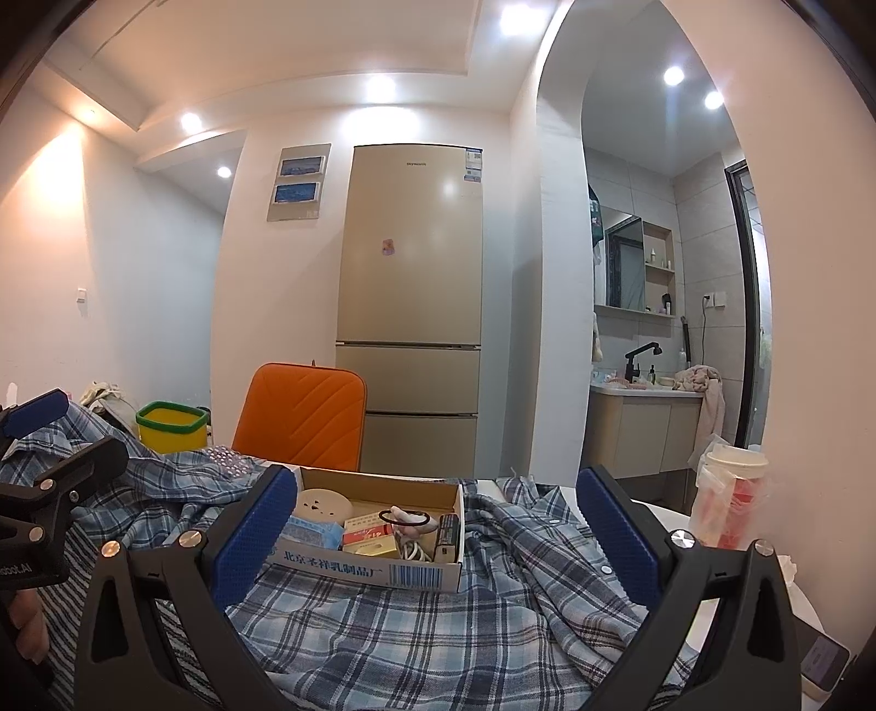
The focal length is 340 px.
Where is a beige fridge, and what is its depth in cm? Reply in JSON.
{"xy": [409, 302], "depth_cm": 117.2}
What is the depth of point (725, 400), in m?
1.365
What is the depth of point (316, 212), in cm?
161.4
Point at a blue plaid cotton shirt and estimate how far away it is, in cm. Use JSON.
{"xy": [536, 625], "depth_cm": 20.8}
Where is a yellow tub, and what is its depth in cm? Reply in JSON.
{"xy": [168, 428], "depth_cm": 41.8}
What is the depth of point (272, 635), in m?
0.178
